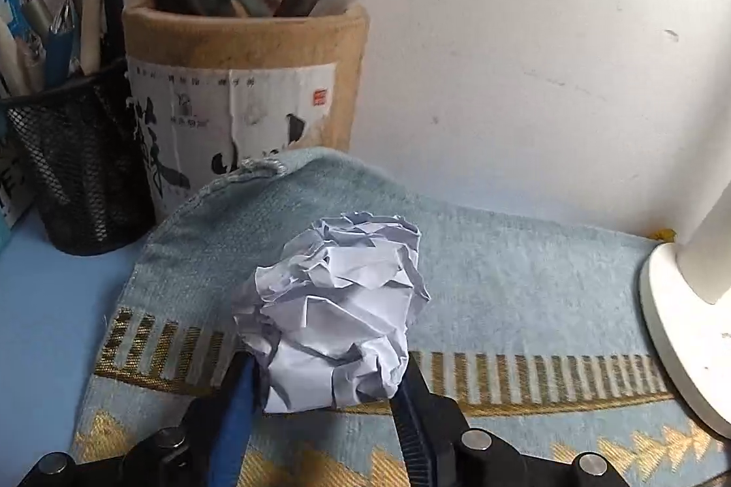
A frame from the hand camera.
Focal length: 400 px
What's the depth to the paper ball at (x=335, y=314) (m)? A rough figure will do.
0.10 meters

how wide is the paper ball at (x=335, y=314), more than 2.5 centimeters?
yes

